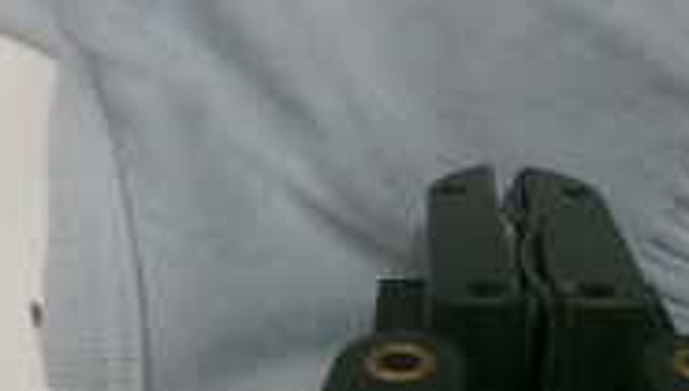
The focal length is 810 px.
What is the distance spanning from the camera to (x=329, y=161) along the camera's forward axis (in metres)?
0.14

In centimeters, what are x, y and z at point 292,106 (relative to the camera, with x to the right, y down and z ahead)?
(-0.8, -1.5, 14.3)

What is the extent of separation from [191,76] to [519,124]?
0.190ft

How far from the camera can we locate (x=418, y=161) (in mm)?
136

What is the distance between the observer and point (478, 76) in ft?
0.46

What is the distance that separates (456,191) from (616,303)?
3.5 cm

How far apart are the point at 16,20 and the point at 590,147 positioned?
0.420ft

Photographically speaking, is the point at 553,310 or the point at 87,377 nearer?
the point at 553,310

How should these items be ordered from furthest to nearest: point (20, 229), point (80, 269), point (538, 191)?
point (20, 229) → point (80, 269) → point (538, 191)

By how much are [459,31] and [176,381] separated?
74mm

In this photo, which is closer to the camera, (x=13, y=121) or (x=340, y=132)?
(x=340, y=132)

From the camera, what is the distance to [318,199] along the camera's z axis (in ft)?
0.45

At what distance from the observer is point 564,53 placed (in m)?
0.14

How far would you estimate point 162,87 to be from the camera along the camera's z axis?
14.6cm

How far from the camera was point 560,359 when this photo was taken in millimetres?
82

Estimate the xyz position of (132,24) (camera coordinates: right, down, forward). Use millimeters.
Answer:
(-37, -30, 154)

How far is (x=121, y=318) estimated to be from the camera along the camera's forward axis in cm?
12.1

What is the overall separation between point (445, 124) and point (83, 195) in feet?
0.20

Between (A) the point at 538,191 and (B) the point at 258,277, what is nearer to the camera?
(A) the point at 538,191

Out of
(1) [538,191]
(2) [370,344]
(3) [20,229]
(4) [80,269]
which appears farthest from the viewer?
(3) [20,229]

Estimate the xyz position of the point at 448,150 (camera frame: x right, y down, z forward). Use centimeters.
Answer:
(1.8, -0.7, 13.7)

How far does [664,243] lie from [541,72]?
3.6cm

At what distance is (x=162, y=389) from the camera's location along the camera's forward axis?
0.12 meters
